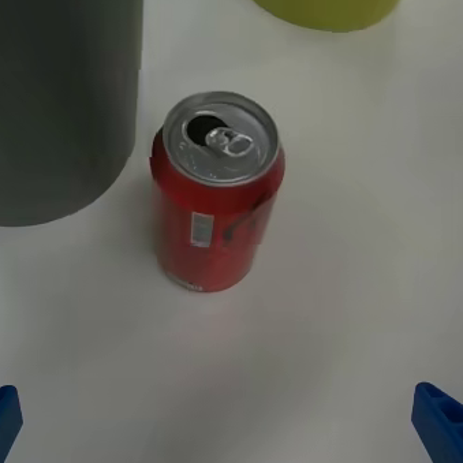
To look directly at the gray bin near x=18, y=8, should a person sharing the camera's viewpoint turn right or left?
left
To centre the gray bin near x=18, y=8 in view, should the wrist camera pan right or left?
left
